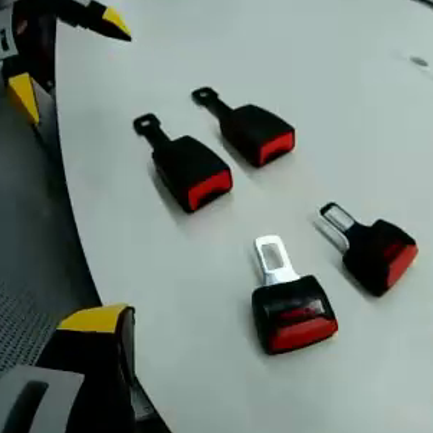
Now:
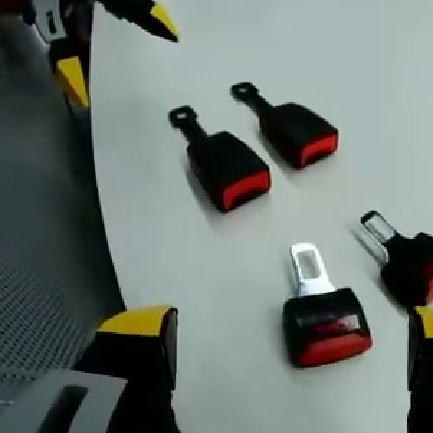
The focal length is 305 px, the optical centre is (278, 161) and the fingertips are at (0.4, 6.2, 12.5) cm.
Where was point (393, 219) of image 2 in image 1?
[351, 209]
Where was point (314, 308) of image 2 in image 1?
[280, 296]
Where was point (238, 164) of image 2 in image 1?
[200, 166]
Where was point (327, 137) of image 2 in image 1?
[284, 135]
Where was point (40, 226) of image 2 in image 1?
[16, 239]
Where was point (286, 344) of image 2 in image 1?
[257, 332]
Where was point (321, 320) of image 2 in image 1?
[287, 306]
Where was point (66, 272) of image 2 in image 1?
[44, 281]
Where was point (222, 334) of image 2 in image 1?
[194, 327]
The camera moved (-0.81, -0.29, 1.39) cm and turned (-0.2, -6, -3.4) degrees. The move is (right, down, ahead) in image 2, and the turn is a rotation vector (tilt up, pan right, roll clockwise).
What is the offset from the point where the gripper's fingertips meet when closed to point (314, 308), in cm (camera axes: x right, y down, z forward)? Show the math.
Same point in image 1: (280, 296)
Lens distortion: too large to triangulate
Depth by eye ~ 18.4 cm
Right of the camera ~ 2.3 cm
Down from the camera ~ 9.7 cm
From the fingertips = (right, down, depth) - fingertips = (2.3, 9.7, 18.4) - (0.4, 6.2, 12.5) = (1.9, 3.5, 5.9) cm
If I closed now, would that point be between the fingertips? no
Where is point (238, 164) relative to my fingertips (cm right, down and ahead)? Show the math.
Same point in image 1: (200, 166)
Lens distortion: small
Corrected for the turn = (200, 166) rotated by (0.2, 6, 3.4) degrees = (233, 161)
Shift in x = 233 - 238 = -5 px, too small to triangulate
Depth by eye ~ 25.6 cm
Right of the camera = (x - centre x) * depth / focal length = (238 - 278) * 25.6 / 305 = -3.4 cm
Down from the camera = (y - centre y) * depth / focal length = (164 - 161) * 25.6 / 305 = 0.3 cm
From the fingertips = (right, down, depth) - fingertips = (-3.4, 0.3, 25.6) - (0.4, 6.2, 12.5) = (-3.8, -5.9, 13.1) cm
If I closed now, would that point be between the fingertips? no
